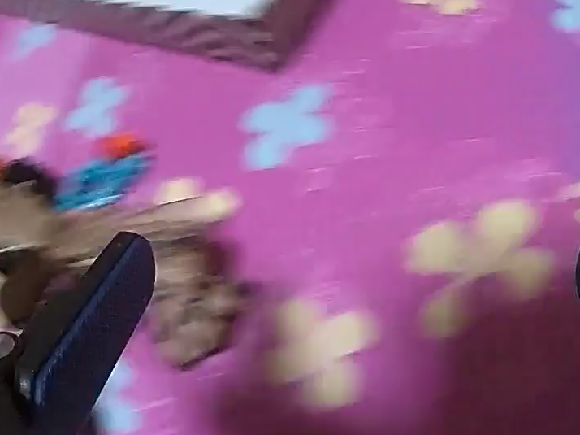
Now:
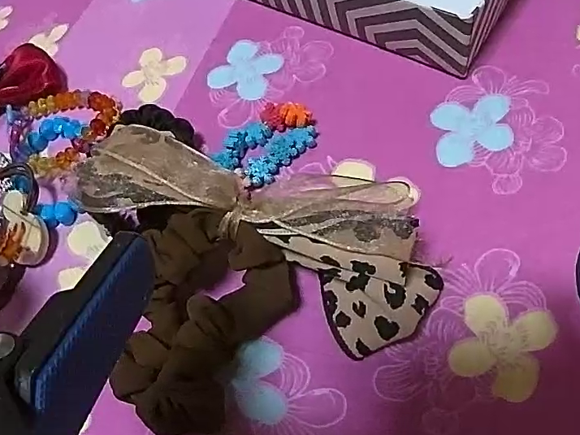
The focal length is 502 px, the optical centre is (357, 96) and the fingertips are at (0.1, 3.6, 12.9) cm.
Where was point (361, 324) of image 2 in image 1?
[175, 338]
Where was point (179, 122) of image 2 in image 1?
[37, 169]
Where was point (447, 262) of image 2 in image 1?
[259, 268]
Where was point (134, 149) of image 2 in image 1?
out of view
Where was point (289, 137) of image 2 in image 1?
[119, 167]
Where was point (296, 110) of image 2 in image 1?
[124, 139]
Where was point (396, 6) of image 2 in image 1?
[190, 19]
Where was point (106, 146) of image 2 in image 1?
out of view
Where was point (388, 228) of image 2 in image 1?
[182, 244]
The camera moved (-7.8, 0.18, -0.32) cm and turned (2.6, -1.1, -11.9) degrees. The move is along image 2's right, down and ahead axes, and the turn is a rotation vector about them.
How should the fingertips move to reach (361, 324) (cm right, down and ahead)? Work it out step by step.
Match in image 1: (175, 338)
Lens distortion: too large to triangulate
Depth ≈ 15.4 cm
Right of the camera ≈ 0.1 cm
Down from the camera ≈ 7.6 cm
From the fingertips = (right, down, depth) - fingertips = (0.1, 7.6, 15.4) - (0.1, 3.6, 12.9) = (0.0, 4.0, 2.5) cm
Between the fingers? no
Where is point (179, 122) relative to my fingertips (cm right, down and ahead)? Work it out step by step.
Match in image 1: (37, 169)
Lens distortion: too large to triangulate
Depth ≈ 21.7 cm
Right of the camera ≈ -8.1 cm
Down from the camera ≈ 1.2 cm
From the fingertips = (right, down, depth) - fingertips = (-8.1, 1.2, 21.7) - (0.1, 3.6, 12.9) = (-8.2, -2.4, 8.8) cm
Between the fingers? no
